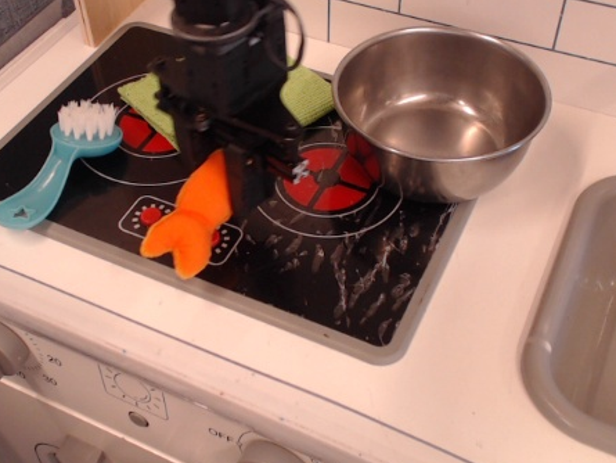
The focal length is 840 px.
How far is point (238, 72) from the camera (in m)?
0.396
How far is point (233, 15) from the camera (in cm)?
37.3
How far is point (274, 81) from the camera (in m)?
0.421
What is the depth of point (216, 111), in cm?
40.7
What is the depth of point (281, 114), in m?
0.402
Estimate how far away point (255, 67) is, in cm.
40.4
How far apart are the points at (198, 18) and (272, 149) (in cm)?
7.3
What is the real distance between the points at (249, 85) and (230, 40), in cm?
3.5
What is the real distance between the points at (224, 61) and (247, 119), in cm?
3.1
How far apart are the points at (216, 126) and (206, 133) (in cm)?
1.2
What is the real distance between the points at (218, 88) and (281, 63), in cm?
4.0
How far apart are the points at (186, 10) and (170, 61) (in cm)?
6.8
